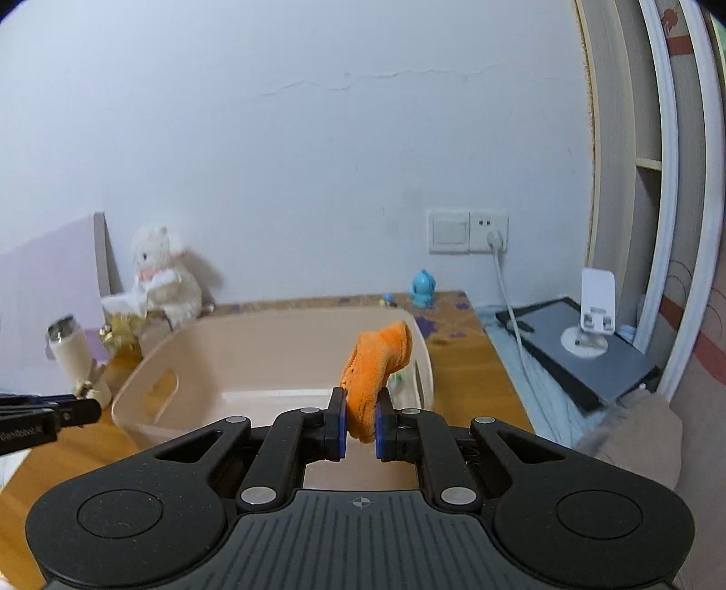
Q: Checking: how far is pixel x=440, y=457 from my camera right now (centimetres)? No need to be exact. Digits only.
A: 7
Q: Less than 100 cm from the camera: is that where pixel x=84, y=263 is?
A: yes
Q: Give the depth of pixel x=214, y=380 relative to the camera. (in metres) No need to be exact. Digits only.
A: 0.43
